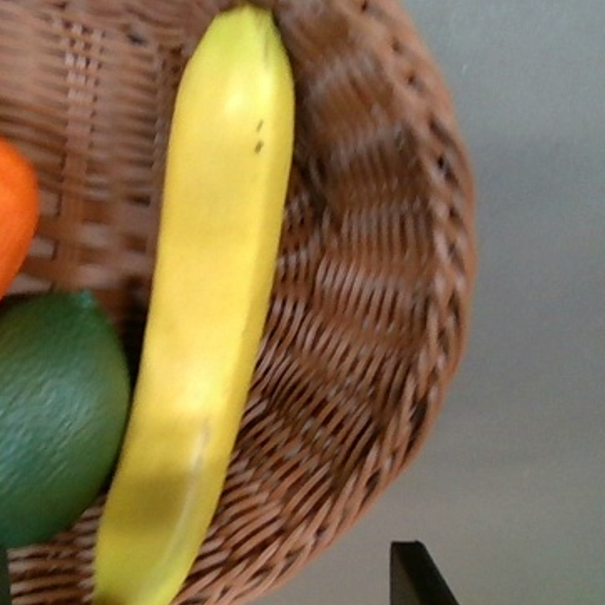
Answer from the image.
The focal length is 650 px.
Operator: With the gripper held still, toward which side of the image should the basket at <55, 24> be moved to come in line with it?
Robot: right
Operator: Could the fingertips reach the banana by traveling at most 50 millimetres in a straight line? Answer yes or no.
Robot: no
Operator: The basket at <55, 24> won't move. To reach it, does the banana go up or down in the image?
Robot: up
